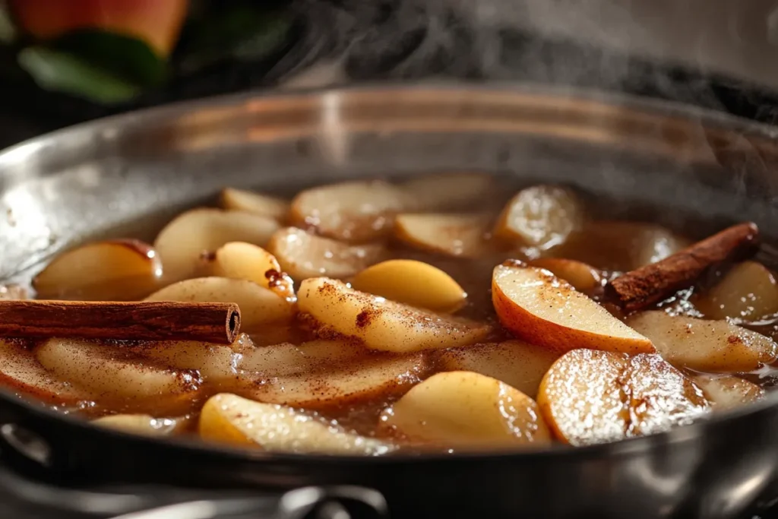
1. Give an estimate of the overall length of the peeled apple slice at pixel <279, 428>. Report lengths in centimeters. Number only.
6.0
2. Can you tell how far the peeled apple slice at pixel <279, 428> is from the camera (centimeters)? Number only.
42.0
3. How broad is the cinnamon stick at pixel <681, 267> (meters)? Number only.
0.013
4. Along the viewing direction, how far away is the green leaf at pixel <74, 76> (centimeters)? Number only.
75.3
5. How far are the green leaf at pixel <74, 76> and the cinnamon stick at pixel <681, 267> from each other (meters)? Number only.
0.381
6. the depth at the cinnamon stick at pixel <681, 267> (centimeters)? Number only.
52.2
